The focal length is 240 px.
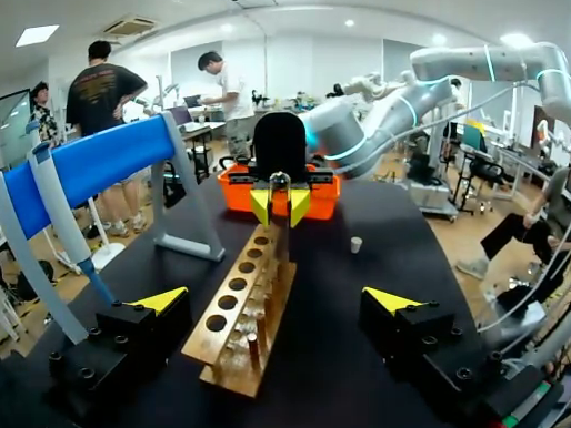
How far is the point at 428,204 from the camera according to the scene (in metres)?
2.013

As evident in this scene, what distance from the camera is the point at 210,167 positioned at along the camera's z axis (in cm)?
305.6

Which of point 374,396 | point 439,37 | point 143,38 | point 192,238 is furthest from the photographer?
point 143,38

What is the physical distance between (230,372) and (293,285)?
0.181 metres

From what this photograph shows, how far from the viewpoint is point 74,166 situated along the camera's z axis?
174 millimetres

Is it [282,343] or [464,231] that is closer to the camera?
[282,343]

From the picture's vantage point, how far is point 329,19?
3046mm

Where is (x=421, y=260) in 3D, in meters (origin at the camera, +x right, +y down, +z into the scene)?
(0.280, 0.096, 0.421)

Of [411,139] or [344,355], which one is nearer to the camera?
[344,355]

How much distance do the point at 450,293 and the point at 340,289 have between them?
212mm

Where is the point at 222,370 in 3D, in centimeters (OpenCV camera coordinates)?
(-7.0, 18.5, 22.4)

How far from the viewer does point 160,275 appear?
1.238 feet

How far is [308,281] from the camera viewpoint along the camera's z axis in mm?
386

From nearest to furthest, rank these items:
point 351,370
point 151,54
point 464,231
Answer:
point 351,370 < point 464,231 < point 151,54

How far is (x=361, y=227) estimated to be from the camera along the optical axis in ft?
1.739

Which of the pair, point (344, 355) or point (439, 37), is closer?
point (344, 355)

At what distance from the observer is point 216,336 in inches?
7.84

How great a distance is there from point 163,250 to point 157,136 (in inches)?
9.78

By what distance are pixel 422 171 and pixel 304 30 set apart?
3.984 metres

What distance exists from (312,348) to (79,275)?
1.881 meters

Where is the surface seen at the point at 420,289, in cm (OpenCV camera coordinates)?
(23.7, 13.5, 35.1)

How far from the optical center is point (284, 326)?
0.999 ft

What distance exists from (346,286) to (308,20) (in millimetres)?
4591
